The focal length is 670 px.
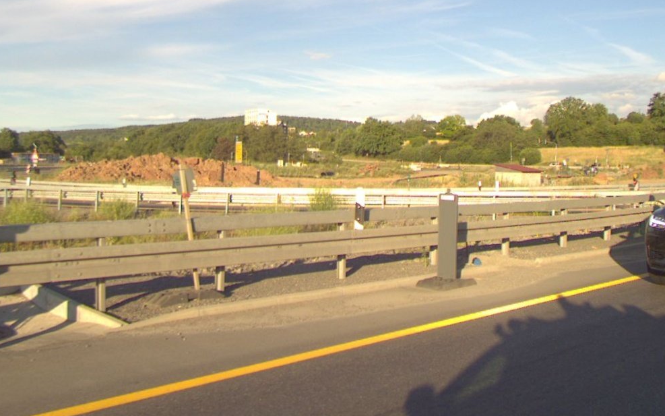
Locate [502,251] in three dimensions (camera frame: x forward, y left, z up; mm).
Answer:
(11955, -2953, -721)

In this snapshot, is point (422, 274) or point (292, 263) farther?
point (292, 263)

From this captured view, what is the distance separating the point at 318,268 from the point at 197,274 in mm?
1787

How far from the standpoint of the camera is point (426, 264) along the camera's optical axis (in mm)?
10314

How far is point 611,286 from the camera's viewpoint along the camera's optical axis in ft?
29.1

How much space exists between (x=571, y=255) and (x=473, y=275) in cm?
295

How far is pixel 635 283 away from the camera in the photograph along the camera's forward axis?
9.21 meters

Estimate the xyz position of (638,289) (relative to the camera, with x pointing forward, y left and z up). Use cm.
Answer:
(881, -386, -97)

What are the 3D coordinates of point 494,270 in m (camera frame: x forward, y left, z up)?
(10.10, -2.37, -0.86)

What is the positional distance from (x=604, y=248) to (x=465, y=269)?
165 inches

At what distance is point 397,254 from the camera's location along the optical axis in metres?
11.4

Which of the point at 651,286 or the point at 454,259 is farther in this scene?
the point at 454,259

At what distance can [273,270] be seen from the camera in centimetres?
973

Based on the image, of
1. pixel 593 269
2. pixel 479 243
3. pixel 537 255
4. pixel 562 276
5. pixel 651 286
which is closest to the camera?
pixel 651 286

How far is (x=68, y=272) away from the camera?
637cm

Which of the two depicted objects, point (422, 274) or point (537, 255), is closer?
point (422, 274)

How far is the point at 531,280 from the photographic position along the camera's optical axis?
369 inches

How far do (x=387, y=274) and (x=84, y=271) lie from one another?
14.1 feet

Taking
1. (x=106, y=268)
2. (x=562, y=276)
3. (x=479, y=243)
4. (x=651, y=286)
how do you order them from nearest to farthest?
(x=106, y=268) → (x=651, y=286) → (x=562, y=276) → (x=479, y=243)

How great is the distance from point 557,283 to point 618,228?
898 centimetres

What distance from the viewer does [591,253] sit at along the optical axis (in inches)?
481

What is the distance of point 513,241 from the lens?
46.3 ft

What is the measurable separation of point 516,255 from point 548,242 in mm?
2601
